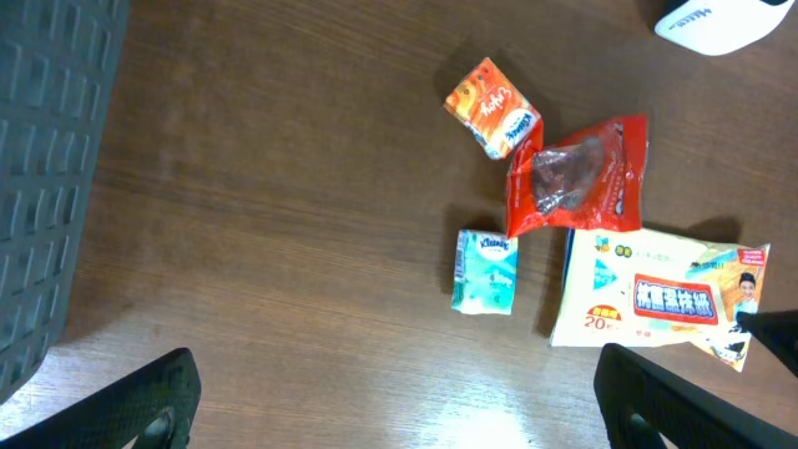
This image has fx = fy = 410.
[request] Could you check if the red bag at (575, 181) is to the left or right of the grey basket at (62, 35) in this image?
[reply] Right
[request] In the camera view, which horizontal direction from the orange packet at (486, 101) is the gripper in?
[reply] Left
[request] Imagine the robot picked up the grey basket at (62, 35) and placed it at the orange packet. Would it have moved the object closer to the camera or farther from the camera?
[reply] Farther
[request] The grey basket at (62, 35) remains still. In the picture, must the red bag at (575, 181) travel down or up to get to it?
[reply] Up
